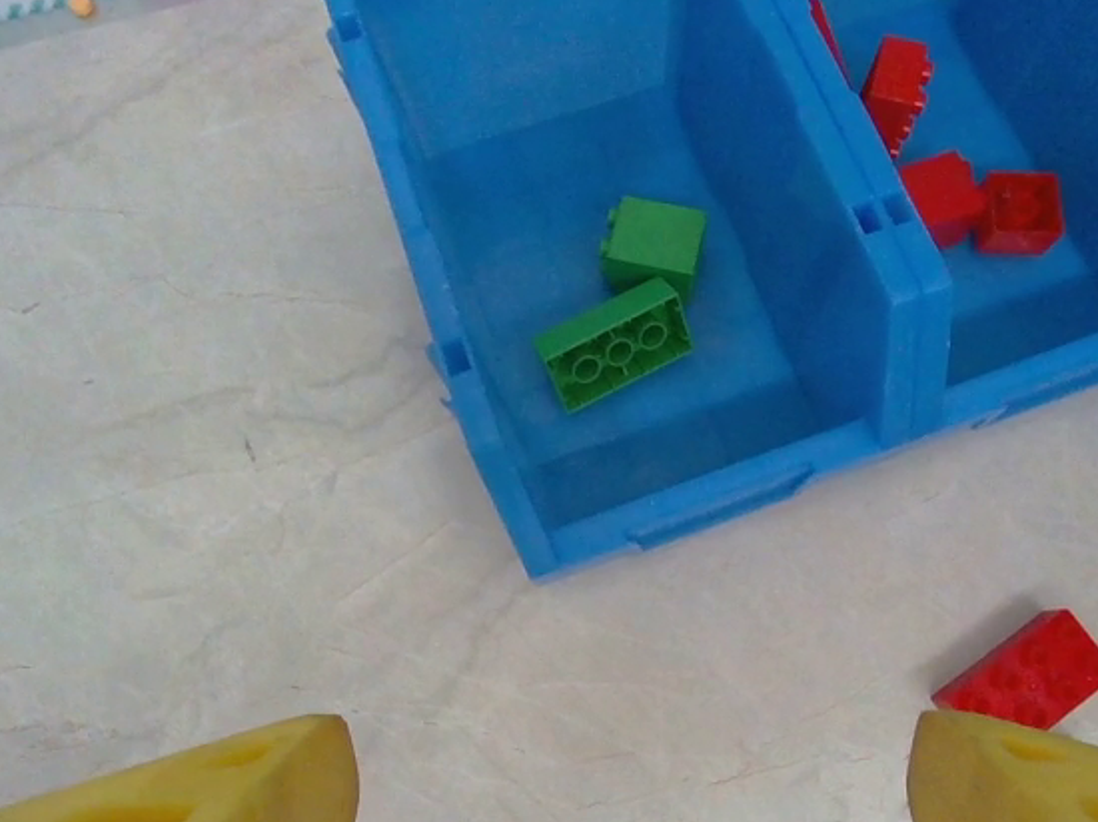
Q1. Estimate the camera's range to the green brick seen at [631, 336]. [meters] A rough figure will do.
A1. 0.34 m

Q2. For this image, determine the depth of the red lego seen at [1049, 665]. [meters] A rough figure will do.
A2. 0.31 m

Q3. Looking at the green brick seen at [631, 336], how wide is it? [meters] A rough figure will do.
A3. 0.04 m

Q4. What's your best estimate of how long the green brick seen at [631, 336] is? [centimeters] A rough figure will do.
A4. 6 cm

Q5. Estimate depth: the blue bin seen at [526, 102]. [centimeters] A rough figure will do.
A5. 38 cm

